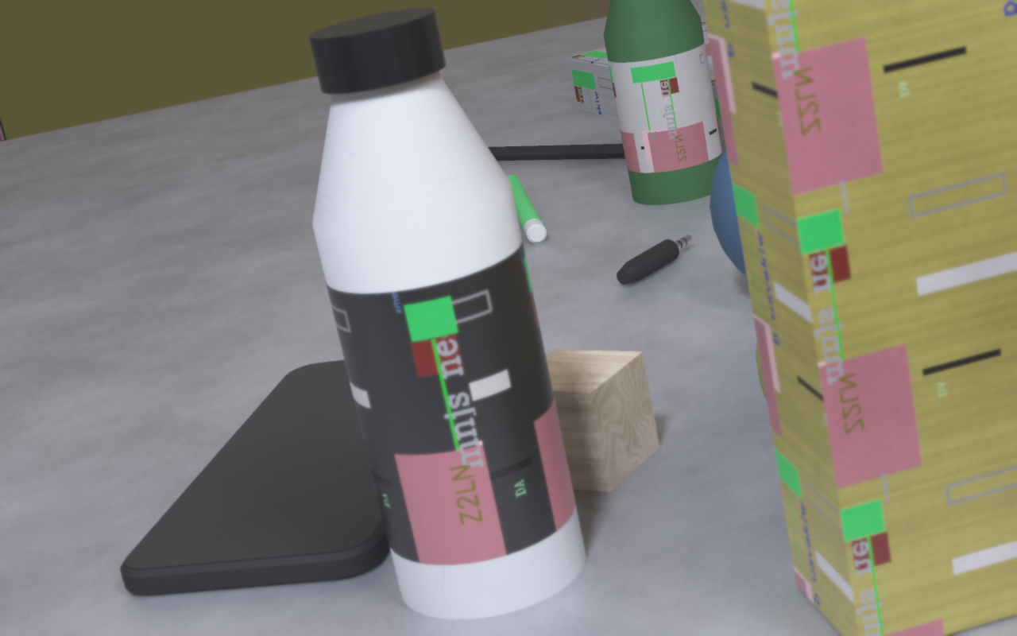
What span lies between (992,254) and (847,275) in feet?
0.10

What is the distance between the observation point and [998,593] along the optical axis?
1.187 feet

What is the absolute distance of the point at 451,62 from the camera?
1249mm

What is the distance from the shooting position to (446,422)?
0.40 meters

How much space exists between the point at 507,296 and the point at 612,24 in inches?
14.18

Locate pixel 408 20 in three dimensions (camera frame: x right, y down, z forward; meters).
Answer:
(-0.023, -0.068, 0.383)

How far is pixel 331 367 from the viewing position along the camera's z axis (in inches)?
23.39

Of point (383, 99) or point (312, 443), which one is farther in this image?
point (312, 443)

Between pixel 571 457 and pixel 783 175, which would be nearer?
pixel 783 175

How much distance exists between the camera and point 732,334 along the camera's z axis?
57.0cm

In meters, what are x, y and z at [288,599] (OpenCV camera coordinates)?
(-0.058, 0.074, 0.443)

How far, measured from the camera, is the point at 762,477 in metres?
0.46

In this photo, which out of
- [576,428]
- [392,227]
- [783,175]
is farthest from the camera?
[576,428]

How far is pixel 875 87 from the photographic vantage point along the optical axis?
1.068ft

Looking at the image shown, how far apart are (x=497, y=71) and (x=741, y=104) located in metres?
0.83

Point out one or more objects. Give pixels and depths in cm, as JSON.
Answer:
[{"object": "plug", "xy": [651, 260], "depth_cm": 64.7}, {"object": "pencil", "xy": [558, 152], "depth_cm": 86.6}]

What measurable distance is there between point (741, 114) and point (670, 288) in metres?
0.28

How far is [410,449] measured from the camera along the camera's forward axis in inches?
15.79
